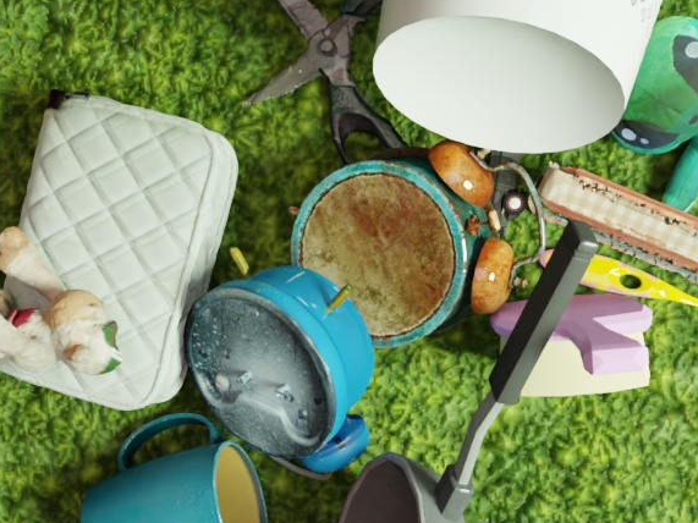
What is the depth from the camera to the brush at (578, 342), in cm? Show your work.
Edge pixels: (491, 327), (652, 313)
Physical span across the line of sight ≈ 9.0 cm
Span in the image = √((652 − 491)² + (327 − 313)²) = 162 px
Focal length ≈ 1120 px
Depth = focal length × physical span ÷ span in the image = 1120 × 9.0 ÷ 162 = 62.2 cm
